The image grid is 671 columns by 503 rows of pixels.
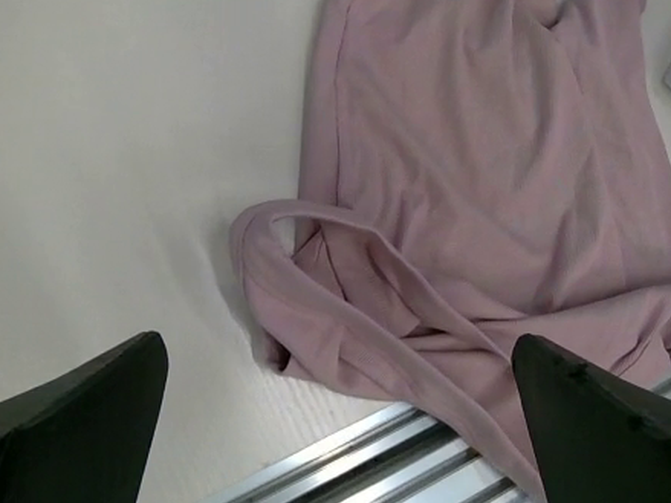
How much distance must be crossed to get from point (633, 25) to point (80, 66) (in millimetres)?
383

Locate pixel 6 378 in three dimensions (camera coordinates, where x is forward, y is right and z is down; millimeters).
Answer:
(316, -174, 67)

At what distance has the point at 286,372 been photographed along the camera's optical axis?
13.30 inches

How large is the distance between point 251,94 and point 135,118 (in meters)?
0.070

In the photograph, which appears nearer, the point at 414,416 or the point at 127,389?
the point at 127,389

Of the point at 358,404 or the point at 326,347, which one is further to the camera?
the point at 358,404

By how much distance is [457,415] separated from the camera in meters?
0.362

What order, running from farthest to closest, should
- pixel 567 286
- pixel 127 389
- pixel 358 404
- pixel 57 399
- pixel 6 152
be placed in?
1. pixel 567 286
2. pixel 358 404
3. pixel 6 152
4. pixel 127 389
5. pixel 57 399

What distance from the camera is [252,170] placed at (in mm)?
365

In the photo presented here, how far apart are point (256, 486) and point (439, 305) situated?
15.2 cm

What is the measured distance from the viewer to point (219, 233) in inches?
14.00

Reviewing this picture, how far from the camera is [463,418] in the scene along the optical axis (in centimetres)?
36.3

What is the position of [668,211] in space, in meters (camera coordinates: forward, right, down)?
(0.448, 0.255, -0.030)

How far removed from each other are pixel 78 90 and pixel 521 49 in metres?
0.282

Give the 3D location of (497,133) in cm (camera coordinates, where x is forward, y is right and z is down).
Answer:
(40.9, 11.1, -8.1)

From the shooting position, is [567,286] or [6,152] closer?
[6,152]

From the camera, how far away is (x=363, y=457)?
0.365 meters

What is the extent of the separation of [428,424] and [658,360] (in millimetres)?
168

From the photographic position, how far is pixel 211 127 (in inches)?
14.23

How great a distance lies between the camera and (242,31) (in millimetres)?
374

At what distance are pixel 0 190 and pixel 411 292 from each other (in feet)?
0.774

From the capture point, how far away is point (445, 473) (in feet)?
1.237

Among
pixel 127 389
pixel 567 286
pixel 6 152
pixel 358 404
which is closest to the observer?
pixel 127 389
